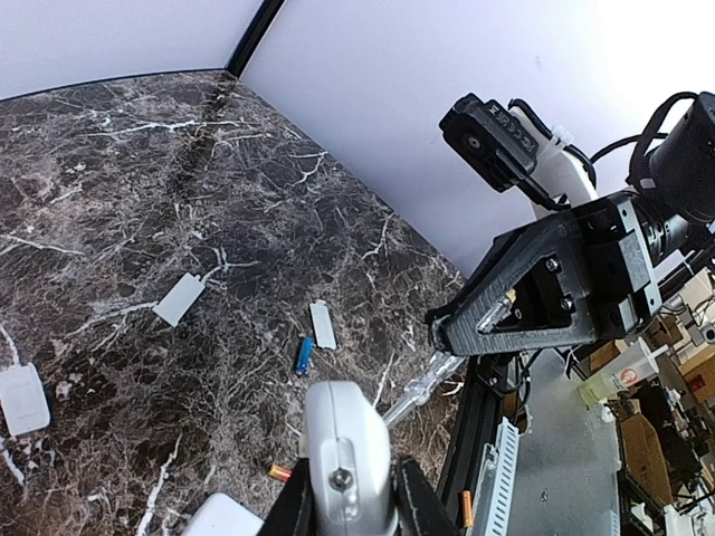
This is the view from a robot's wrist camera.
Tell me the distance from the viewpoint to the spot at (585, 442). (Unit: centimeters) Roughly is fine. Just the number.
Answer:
60
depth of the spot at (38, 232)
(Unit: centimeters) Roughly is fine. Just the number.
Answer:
28
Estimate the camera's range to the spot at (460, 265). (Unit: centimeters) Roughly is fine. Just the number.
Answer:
79
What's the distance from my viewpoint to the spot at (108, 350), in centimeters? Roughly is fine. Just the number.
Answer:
26
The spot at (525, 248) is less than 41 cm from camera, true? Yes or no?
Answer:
Yes
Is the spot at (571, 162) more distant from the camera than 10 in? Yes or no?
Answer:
No
